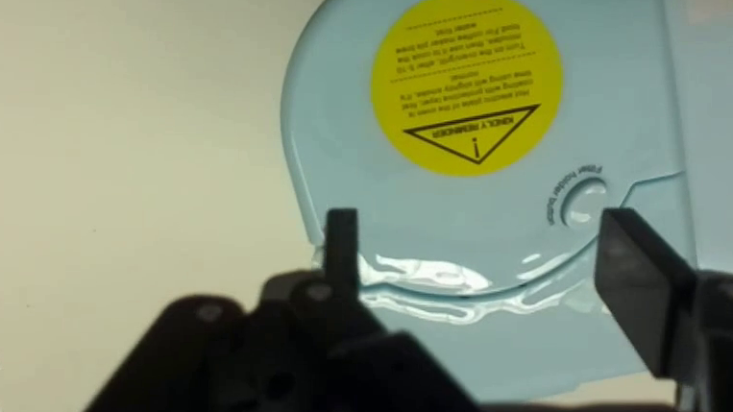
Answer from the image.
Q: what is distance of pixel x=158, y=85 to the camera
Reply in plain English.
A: I'd estimate 45 centimetres.
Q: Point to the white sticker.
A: I can't answer that: there isn't a white sticker in the photo.
